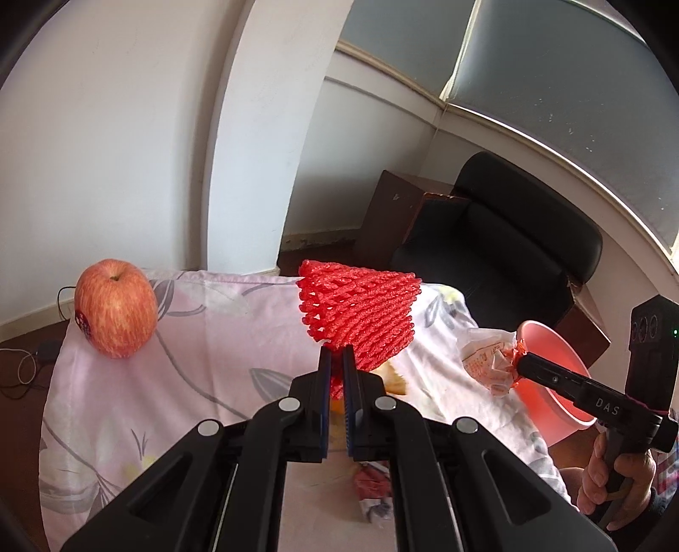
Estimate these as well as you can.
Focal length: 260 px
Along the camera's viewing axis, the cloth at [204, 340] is 213 millimetres out.
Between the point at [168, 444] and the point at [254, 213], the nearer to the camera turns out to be the point at [168, 444].
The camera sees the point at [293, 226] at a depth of 1212 millimetres.
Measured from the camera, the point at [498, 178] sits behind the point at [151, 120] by 520 millimetres.
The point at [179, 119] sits 499 millimetres from the camera.
